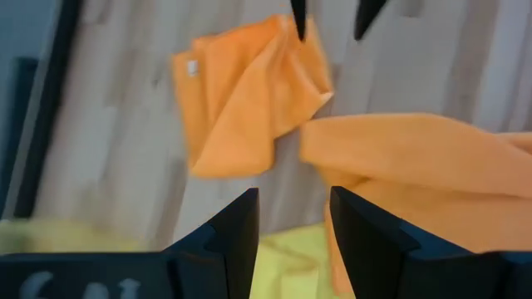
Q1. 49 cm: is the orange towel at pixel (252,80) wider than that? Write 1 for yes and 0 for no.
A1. 0

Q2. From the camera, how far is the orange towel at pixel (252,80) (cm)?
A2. Around 36.1 cm

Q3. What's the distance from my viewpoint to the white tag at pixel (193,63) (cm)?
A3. Around 38.3 cm

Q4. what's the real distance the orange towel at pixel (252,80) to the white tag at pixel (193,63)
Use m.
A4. Around 0.093 m

